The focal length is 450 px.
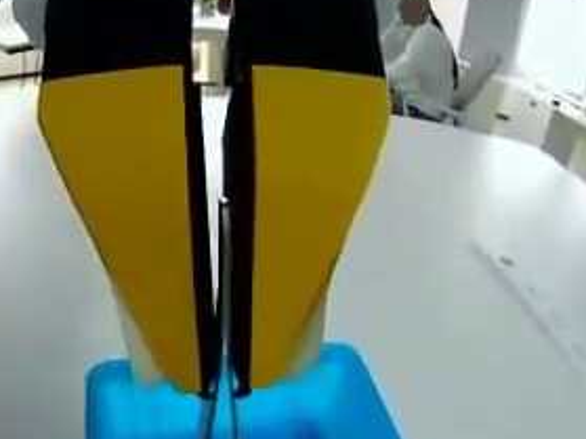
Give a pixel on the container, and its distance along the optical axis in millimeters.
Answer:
(335,433), 196 millimeters

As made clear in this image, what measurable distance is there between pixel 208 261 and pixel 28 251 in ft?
1.00

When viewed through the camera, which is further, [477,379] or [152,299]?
[477,379]

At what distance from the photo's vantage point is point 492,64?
72.83 inches

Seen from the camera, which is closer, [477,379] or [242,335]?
[242,335]

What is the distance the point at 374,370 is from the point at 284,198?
0.747 ft

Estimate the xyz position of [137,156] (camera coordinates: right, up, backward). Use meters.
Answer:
(-0.020, 0.009, -0.056)

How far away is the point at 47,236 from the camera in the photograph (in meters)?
0.32

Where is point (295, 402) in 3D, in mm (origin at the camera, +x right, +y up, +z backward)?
(3, -89, -205)

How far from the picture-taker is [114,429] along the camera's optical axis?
0.16 m

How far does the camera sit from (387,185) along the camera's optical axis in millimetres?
521

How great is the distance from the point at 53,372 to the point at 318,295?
0.695ft

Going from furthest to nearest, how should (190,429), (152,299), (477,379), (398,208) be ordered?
(398,208), (477,379), (190,429), (152,299)

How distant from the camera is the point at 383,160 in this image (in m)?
0.60

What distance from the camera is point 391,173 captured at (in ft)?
1.84

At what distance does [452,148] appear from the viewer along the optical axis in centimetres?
75.6

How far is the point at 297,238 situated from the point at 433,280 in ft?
1.07

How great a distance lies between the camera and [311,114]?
6.2 cm
